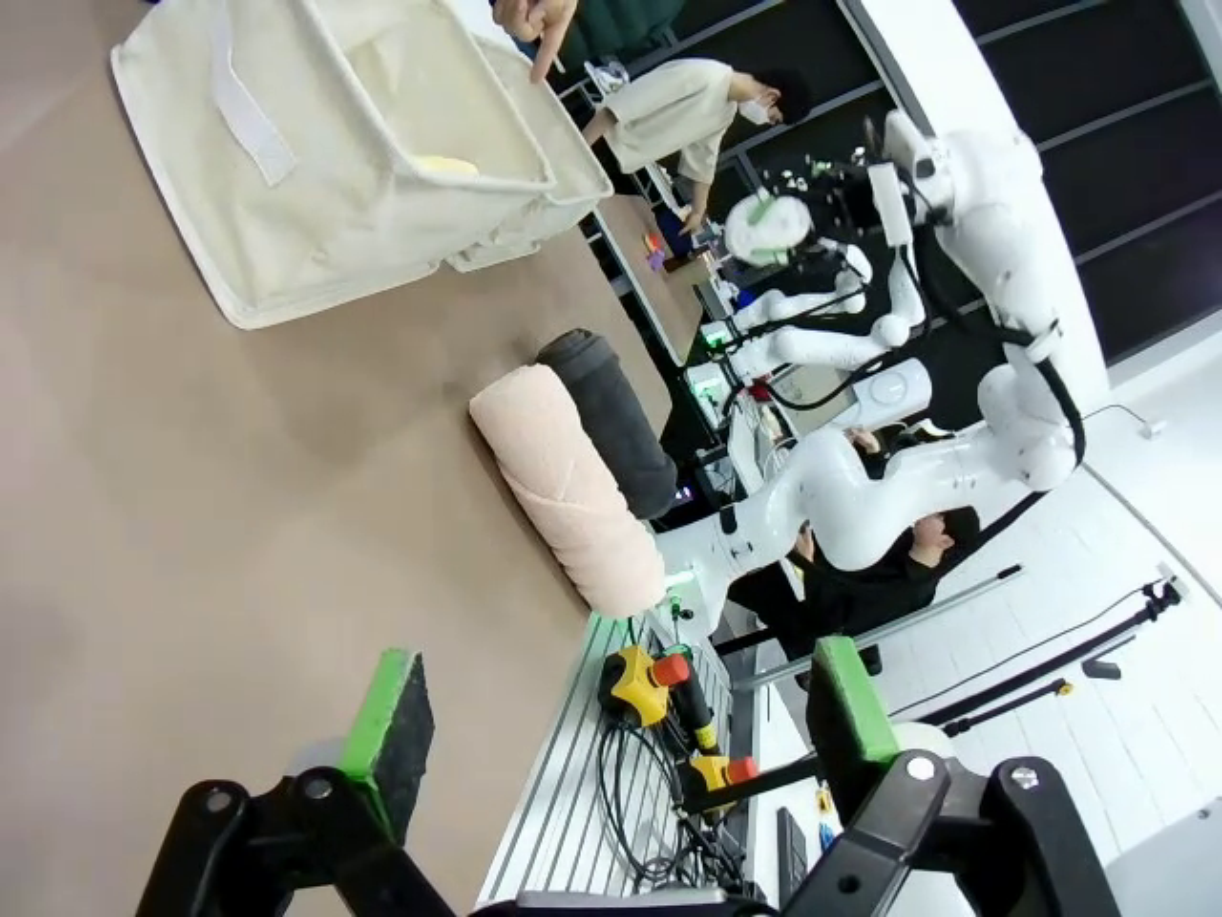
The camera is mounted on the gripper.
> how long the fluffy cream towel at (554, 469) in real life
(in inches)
8.4
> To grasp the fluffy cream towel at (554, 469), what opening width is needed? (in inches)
2.9
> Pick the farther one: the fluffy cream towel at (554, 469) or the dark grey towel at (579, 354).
dark grey towel
